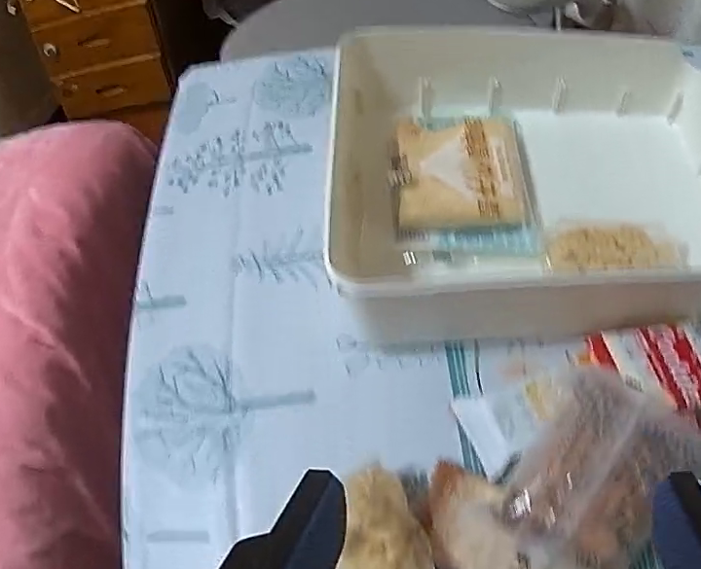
What's the depth of the spot at pixel [684, 192] in this frame? Roughly is fine. Write numbers in words. Seventeen inches.
What's the depth of the spot at pixel [237, 240] in this frame? Roughly is fine. Write numbers in words. Seventeen inches.
Looking at this photo, is the small crumbly snack at [611, 246] or the spot at pixel [468, 300] farther from where the picture was taken? The small crumbly snack at [611, 246].
Does the tan cracker pack at [460, 175] fall at a range of less than 40 inches from the camera? Yes.
Say the depth of the spot at pixel [294, 36]. Roughly is fine. Write numbers in words. Thirty-five inches.
For this image, determine the depth of the table at [222, 355]. Roughly is fine. Write numbers in words. Fifteen inches.
